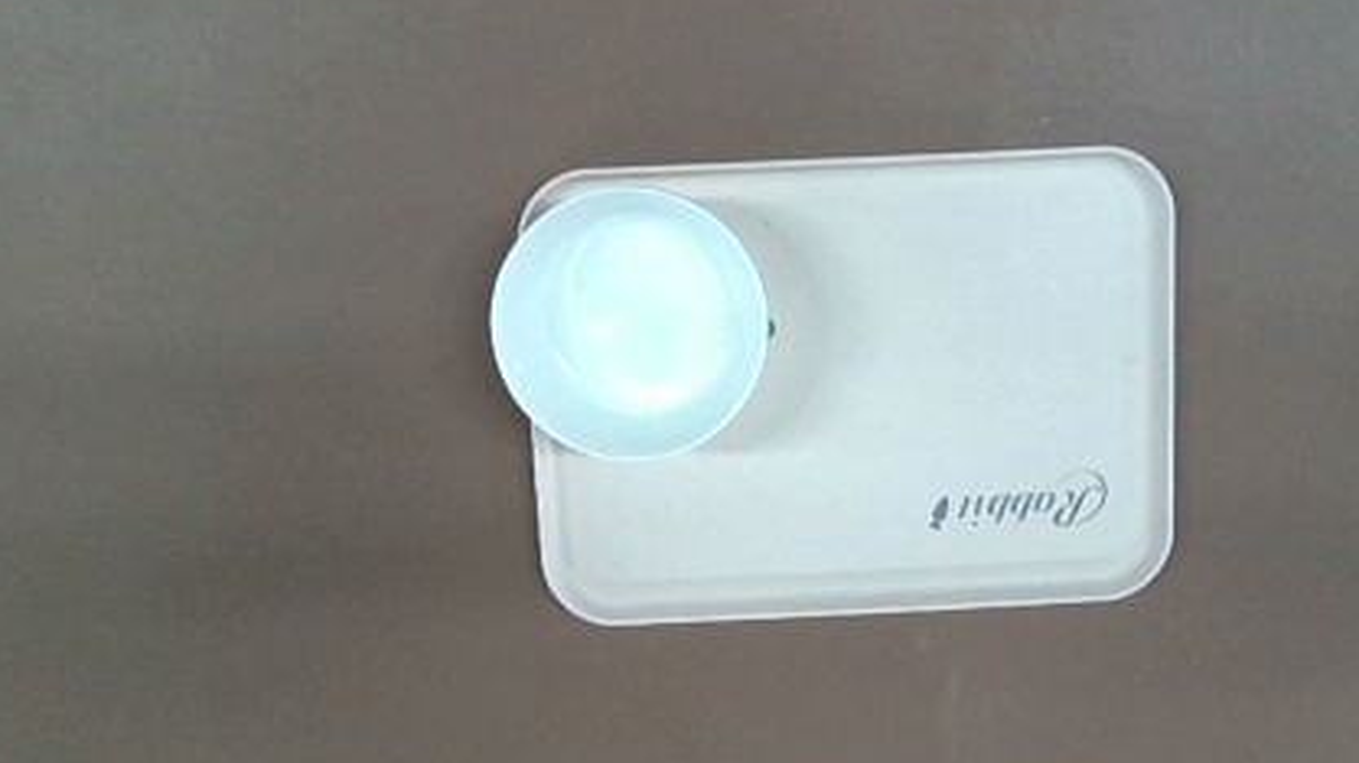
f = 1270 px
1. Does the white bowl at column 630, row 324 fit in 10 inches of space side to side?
Yes.
